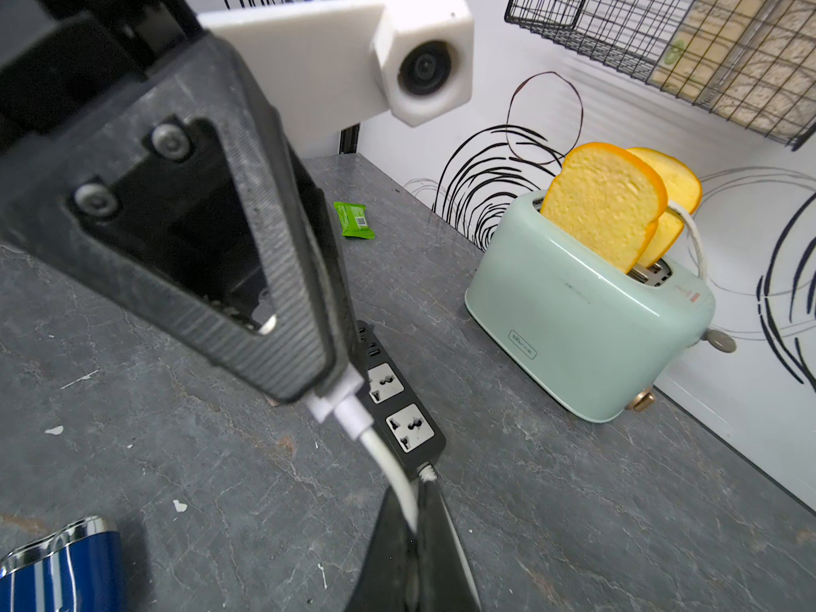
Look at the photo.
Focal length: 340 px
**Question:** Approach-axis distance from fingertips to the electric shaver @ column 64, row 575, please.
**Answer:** Along the gripper's pointing direction, the electric shaver @ column 64, row 575 lies ahead of the fingertips by 4.4 centimetres.

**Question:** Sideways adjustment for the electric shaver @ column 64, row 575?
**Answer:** Relative to the jaws, the side-to-side position of the electric shaver @ column 64, row 575 is 19.6 centimetres left.

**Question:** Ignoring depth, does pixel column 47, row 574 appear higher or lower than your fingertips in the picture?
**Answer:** In the picture, pixel column 47, row 574 appears lower than the fingertips.

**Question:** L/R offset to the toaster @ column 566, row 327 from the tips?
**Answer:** The lateral move that lines the hand up with the toaster @ column 566, row 327 is 16.0 centimetres right.

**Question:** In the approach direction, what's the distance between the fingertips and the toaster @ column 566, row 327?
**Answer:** The approach-axis offset between the TCP and the toaster @ column 566, row 327 is 24.8 centimetres.

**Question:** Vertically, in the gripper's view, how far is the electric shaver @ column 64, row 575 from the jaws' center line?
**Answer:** From the hand camera's perspective, the electric shaver @ column 64, row 575 is offset from the gripper centerline by 12.5 centimetres down.

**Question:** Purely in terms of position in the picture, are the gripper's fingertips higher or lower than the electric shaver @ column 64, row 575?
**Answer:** In the picture, the gripper's fingertips appear higher than the electric shaver @ column 64, row 575.

